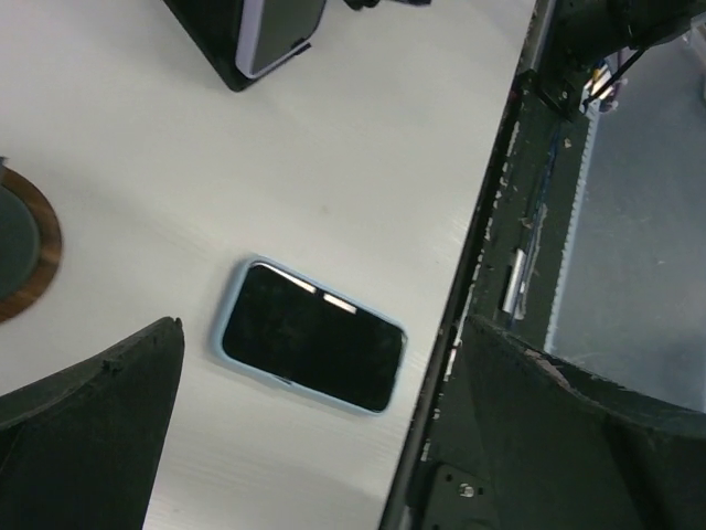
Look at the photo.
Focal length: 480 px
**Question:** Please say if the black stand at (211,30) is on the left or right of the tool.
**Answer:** left

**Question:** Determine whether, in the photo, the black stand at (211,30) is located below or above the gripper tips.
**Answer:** above

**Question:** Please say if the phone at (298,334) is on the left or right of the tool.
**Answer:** left

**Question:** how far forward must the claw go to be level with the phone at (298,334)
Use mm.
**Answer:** 97 millimetres

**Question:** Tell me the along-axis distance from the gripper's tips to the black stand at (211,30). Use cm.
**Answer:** 26.0 centimetres

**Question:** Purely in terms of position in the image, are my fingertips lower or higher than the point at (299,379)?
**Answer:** higher

